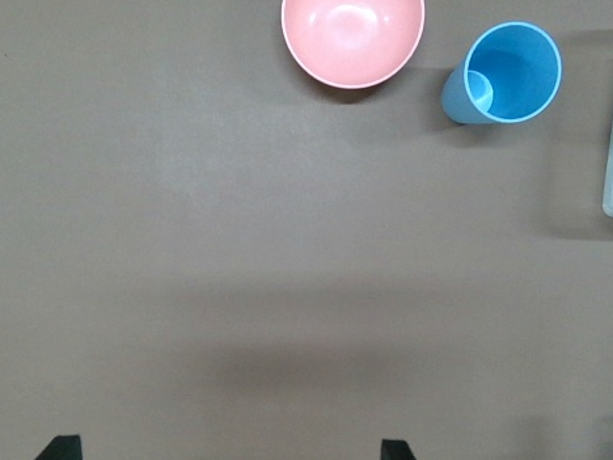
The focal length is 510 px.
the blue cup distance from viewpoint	20.9 in
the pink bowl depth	21.0 in
